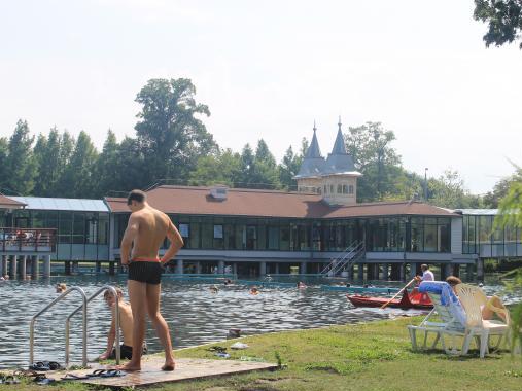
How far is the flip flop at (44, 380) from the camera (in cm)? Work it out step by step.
Edges: (33, 380), (55, 380)
True size ≈ 22.1 cm
Size in the image = 55 − 33 = 22 px
Focal length ≈ 910 px
Depth = focal length × true size / size in the image = 910 × 22.1 / 22 = 914.1 cm
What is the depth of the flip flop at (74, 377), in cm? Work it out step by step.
Edges: (61, 377), (87, 378)
True size ≈ 25.2 cm
Size in the image = √((87 − 61)² + (378 − 377)²) = 26 px
Depth = focal length × true size / size in the image = 910 × 25.2 / 26 = 882.0 cm
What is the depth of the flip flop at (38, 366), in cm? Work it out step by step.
Edges: (29, 366), (49, 366)
True size ≈ 22.0 cm
Size in the image = 49 − 29 = 20 px
Depth = focal length × true size / size in the image = 910 × 22.0 / 20 = 1001.0 cm
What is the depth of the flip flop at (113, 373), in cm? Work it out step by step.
Edges: (97, 375), (125, 373)
True size ≈ 28.3 cm
Size in the image = √((125 − 97)² + (375 − 373)²) = 28 px
Depth = focal length × true size / size in the image = 910 × 28.3 / 28 = 919.8 cm
